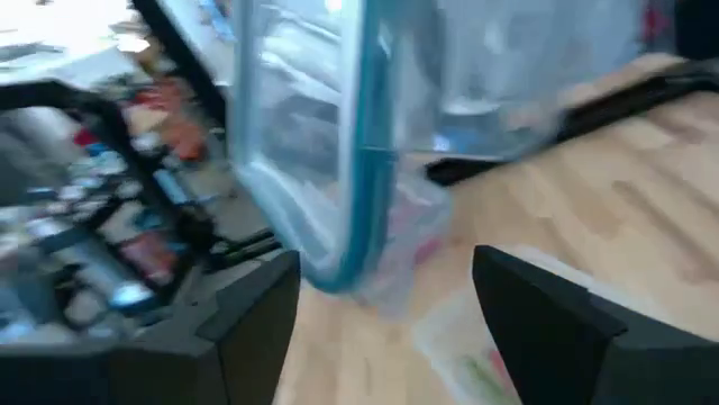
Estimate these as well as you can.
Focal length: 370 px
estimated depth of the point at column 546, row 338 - 73 millimetres
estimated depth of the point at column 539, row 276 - 82 millimetres
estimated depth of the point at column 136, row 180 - 750 millimetres
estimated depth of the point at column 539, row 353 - 75 millimetres
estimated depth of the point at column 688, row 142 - 499 millimetres
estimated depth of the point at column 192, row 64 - 617 millimetres
